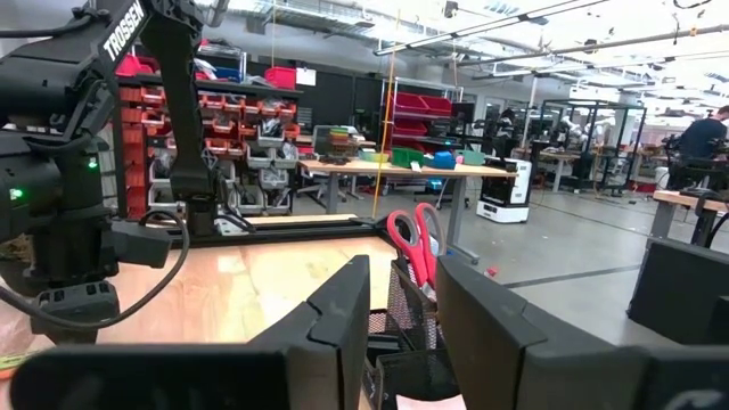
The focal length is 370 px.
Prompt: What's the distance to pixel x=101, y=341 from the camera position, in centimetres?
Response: 39.1 cm.

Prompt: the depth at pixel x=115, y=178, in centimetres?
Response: 225.2 cm.

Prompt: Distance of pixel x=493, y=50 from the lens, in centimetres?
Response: 557.3 cm.

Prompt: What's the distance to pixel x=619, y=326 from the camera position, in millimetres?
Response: 2264 mm.

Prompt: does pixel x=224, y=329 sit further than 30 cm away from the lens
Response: Yes.

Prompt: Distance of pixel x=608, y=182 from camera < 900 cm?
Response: Yes.

